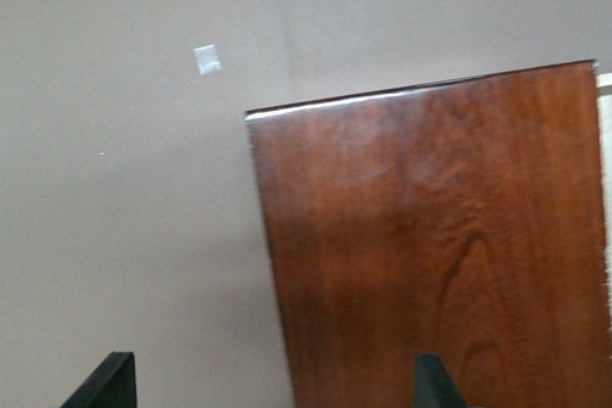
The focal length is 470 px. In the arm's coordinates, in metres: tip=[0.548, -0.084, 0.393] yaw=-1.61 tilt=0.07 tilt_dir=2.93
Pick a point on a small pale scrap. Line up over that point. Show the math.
Small pale scrap: pixel (208, 61)
Where the gripper would land: (294, 234)
Gap right in the image ~ -0.102 m
Gap up in the image ~ 0.152 m
Image right, in the arm's axes = (cos(yaw), sin(yaw)) = (cos(-1.61), sin(-1.61)) = (-0.039, -0.999)
Image up, in the arm's axes = (-sin(yaw), cos(yaw)) = (0.999, -0.039)
Move = gap right * image right + gap up * image up = -0.102 * (-0.039, -0.999) + 0.152 * (0.999, -0.039) = (0.156, 0.096) m
Goal = tip + move = (0.548, -0.084) + (0.156, 0.096) = (0.704, 0.012) m
Length of the move = sqrt(0.156**2 + 0.096**2) = 0.183 m
Lined up before the move (within 0.02 m)? 0.183 >= 0.02, so no
